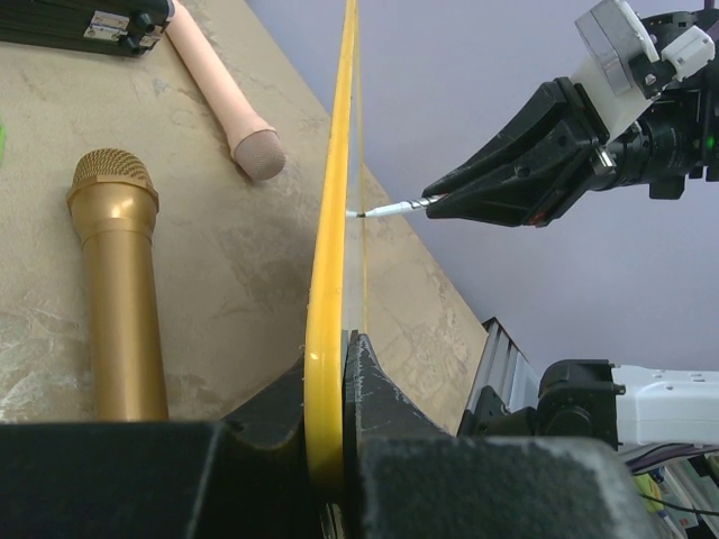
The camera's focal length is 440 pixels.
range to the gold microphone @ (114, 292): 0.229m.
depth at the surface at (156, 85): 0.401m.
range the surface at (540, 390) to the gold microphone @ (114, 292): 0.384m.
distance camera to the surface at (540, 390): 0.434m.
the surface at (525, 337) depth value: 0.733m.
distance from the surface at (604, 264) to the surface at (156, 85): 0.627m.
measured depth of the surface at (279, 175): 0.479m.
